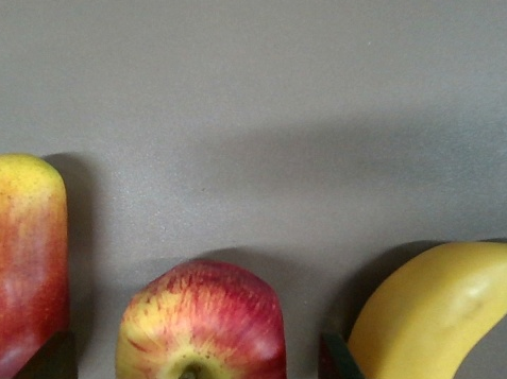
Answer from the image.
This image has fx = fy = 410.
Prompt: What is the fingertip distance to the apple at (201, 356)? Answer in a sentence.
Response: The apple at (201, 356) sits 2.7 centimetres from the gripper's fingertips.

